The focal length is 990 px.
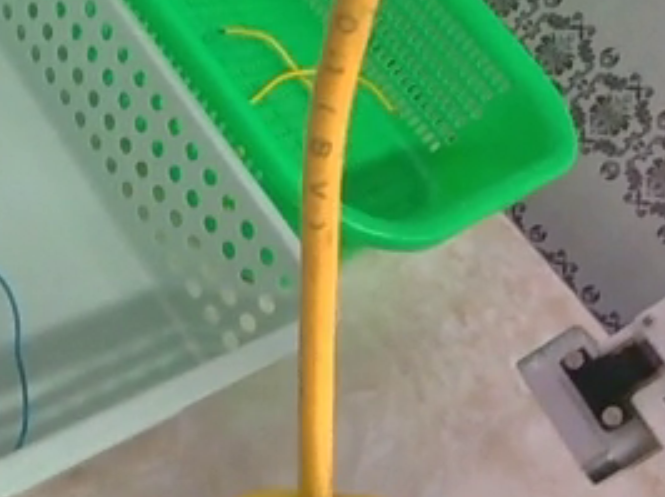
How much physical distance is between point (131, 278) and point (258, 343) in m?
0.113

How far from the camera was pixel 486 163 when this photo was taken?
612mm

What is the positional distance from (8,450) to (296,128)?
11.22 inches

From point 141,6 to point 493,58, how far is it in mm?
256

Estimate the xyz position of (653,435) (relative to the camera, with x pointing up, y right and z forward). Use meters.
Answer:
(-0.050, 0.087, 0.271)

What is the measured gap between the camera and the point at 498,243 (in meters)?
0.656

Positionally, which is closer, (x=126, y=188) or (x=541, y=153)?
(x=126, y=188)

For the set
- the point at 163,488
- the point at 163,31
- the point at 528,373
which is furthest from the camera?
the point at 163,31

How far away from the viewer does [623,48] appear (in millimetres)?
680

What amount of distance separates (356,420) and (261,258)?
11.7cm

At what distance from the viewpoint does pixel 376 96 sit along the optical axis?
0.656 meters

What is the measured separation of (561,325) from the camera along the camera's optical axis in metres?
0.639

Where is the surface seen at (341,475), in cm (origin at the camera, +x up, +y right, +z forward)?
(-10.6, 0.4, 46.7)

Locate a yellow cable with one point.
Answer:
[343,58]

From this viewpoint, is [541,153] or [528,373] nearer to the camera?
[528,373]

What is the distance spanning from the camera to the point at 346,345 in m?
0.518

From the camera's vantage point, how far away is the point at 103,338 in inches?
16.95

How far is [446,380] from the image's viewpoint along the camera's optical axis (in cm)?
54.6
